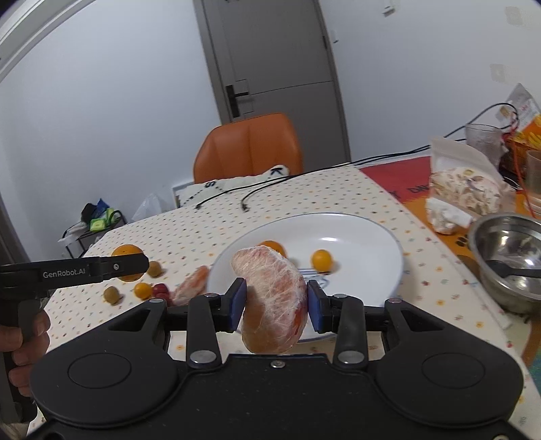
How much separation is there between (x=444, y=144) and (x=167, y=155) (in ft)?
5.848

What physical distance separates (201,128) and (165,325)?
1.789 meters

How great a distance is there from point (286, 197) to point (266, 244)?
0.803 ft

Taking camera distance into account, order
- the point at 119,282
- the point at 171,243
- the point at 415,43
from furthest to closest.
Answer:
the point at 415,43, the point at 171,243, the point at 119,282

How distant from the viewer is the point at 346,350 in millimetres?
60

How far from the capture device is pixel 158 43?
131.1 cm

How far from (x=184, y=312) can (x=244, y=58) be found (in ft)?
5.952

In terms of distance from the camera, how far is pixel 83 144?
1.511 m

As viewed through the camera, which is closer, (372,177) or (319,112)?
(372,177)

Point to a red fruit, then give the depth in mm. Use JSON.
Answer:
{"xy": [161, 291], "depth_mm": 292}

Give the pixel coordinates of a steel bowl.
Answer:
[507,256]

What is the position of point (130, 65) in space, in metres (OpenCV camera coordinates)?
(-1.084, -1.163, 1.341)

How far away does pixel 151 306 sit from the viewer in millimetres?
81

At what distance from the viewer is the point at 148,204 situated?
62.53 inches

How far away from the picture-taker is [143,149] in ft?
5.359

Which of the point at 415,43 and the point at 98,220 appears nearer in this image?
the point at 415,43

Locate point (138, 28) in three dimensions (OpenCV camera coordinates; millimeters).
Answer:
(-1032, -1435, 1218)

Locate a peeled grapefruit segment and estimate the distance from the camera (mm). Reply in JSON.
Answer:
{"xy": [274, 301], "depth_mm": 123}

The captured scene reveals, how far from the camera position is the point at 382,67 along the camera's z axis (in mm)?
1012

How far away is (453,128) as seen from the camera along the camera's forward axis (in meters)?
0.706

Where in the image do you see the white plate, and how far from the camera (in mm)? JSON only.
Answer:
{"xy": [371, 234], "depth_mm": 283}
